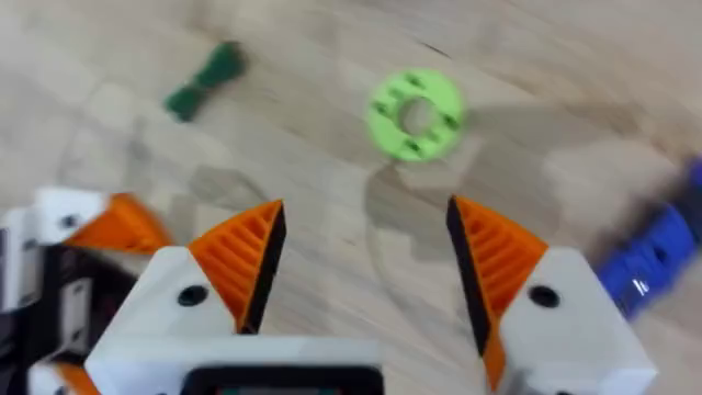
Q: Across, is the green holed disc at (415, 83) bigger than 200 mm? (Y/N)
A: N
